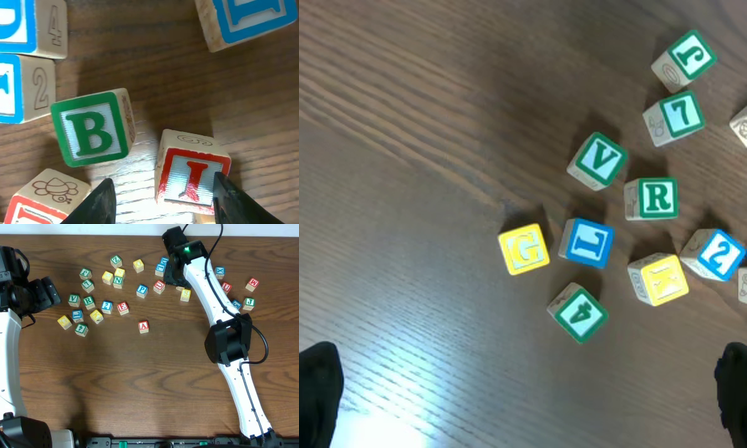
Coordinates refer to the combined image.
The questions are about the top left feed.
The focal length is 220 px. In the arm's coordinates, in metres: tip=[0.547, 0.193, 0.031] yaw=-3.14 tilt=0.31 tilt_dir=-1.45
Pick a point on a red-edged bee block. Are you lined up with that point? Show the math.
Red-edged bee block: at (47, 198)
Going straight down, the gripper lands at: (157, 192)
Error right in the picture ≈ -0.055 m
Error up in the picture ≈ -0.007 m
Picture right, in the arm's axes = (cos(yaw), sin(yaw)) = (cos(-3.14), sin(-3.14)) = (-1.000, -0.002)
Picture up, in the arm's axes = (-sin(yaw), cos(yaw)) = (0.002, -1.000)
Move = error right * picture right + error up * picture up = -0.055 * (-1.000, -0.002) + (-0.007) * (0.002, -1.000) = (0.055, 0.007) m
New position = tip + move = (0.547, 0.193) + (0.055, 0.007) = (0.602, 0.200) m
Length of the move = sqrt(0.055^2 + 0.007^2) = 0.055 m
Lined up (within 0.02 m)? 0.055 >= 0.02, so no
